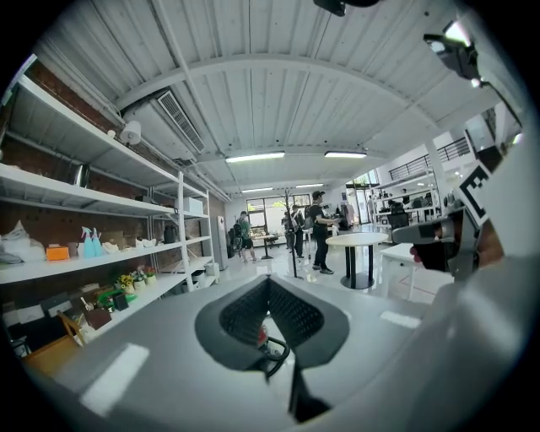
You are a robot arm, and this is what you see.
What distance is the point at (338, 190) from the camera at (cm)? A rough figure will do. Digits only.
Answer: 484
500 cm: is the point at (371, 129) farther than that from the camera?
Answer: no
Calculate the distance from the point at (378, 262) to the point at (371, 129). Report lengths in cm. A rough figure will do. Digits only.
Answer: 283
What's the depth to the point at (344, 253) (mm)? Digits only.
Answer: 3272
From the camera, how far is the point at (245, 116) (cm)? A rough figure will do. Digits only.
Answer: 165
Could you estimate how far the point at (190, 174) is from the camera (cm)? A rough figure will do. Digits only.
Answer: 247
